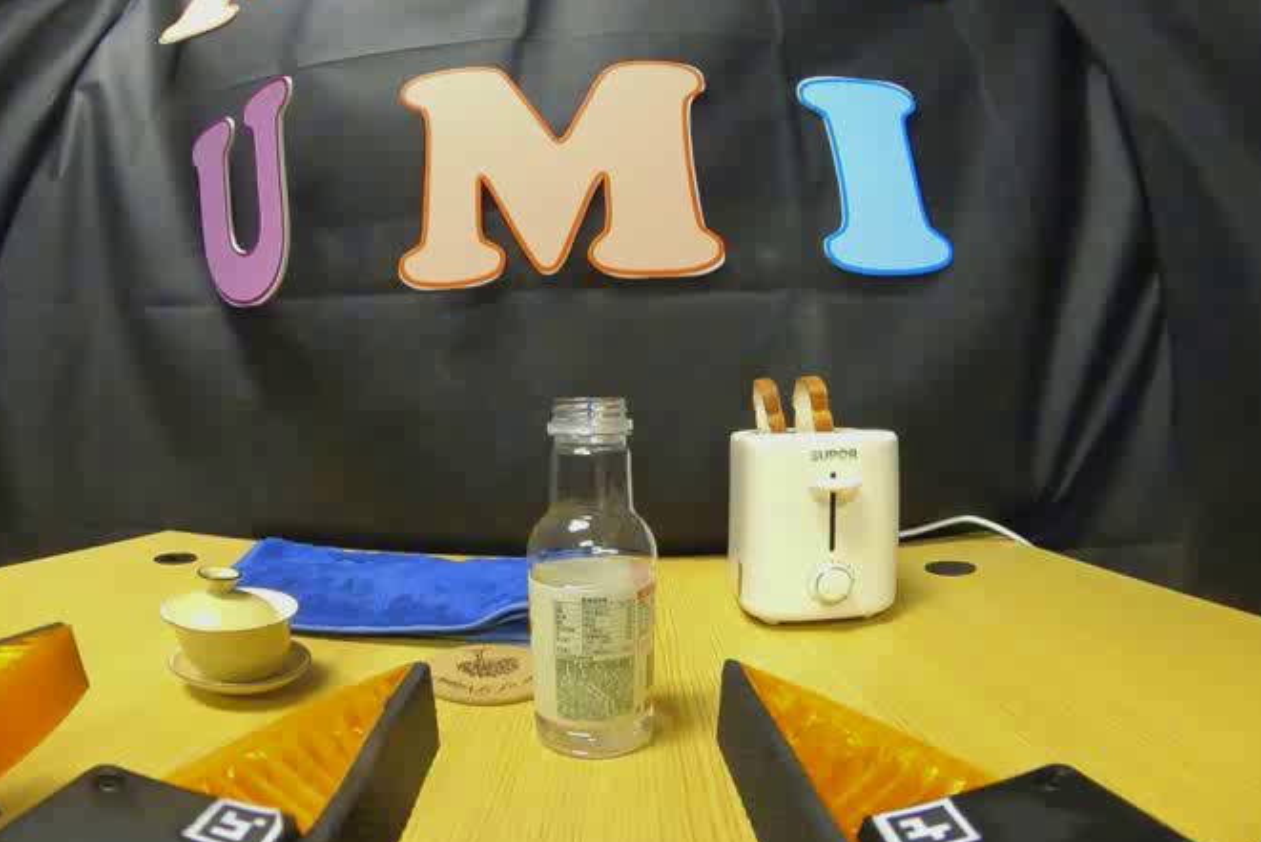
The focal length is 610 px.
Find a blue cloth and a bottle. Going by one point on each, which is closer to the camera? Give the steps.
Blue cloth: pixel (371, 592), depth ≈ 47.1 cm
Bottle: pixel (592, 545), depth ≈ 27.1 cm
Comparison: 27.1 < 47.1
Closer: bottle
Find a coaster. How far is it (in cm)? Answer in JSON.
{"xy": [481, 674], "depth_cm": 37.4}
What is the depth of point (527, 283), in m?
0.661
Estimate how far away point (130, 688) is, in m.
0.269
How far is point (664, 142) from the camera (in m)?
0.640
